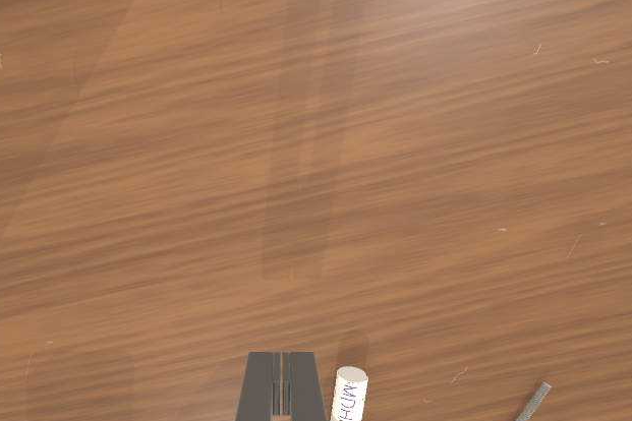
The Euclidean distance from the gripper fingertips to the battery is 46 millimeters.
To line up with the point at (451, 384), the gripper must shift right.
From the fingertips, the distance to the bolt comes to 129 millimeters.
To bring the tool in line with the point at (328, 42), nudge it right.
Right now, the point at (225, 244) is 57 millimeters from the gripper tips.
